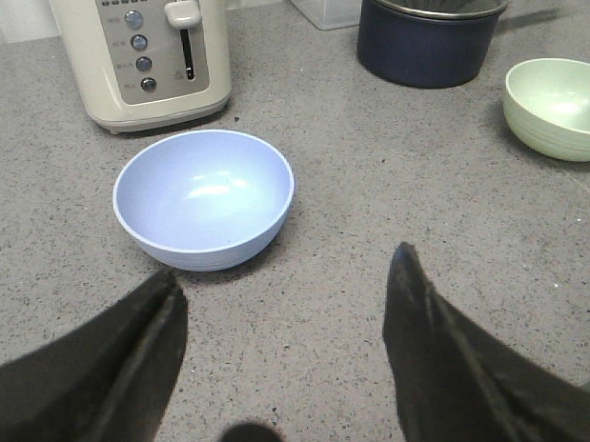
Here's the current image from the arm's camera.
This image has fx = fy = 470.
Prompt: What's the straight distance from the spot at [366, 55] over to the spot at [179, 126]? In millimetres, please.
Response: 242

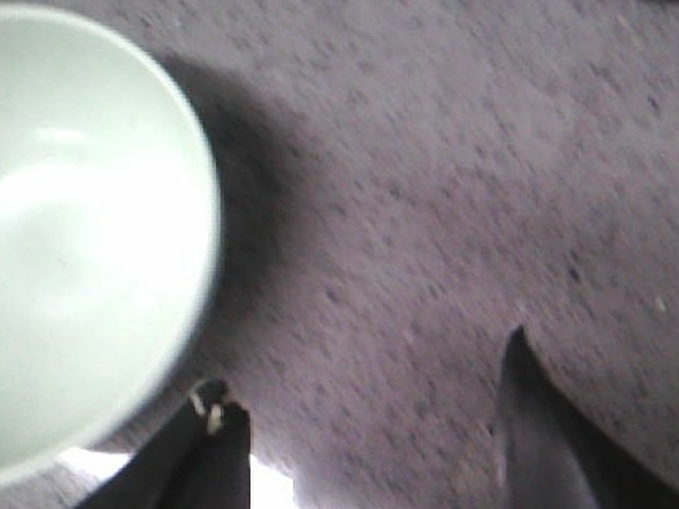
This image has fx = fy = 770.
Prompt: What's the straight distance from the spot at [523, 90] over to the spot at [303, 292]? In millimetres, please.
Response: 96

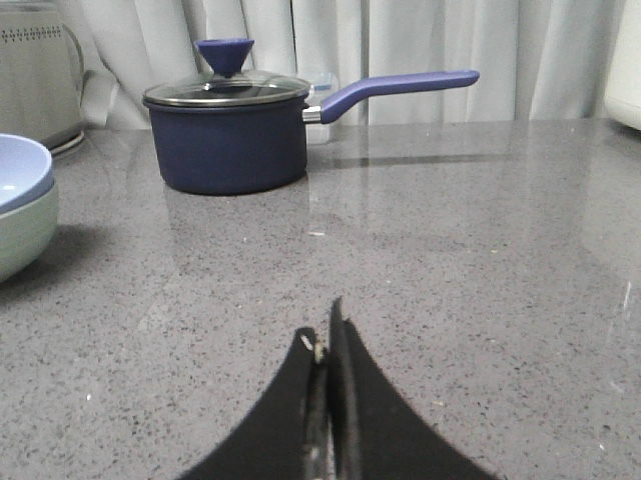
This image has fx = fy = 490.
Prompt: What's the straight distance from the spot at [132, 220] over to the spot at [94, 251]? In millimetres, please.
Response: 60

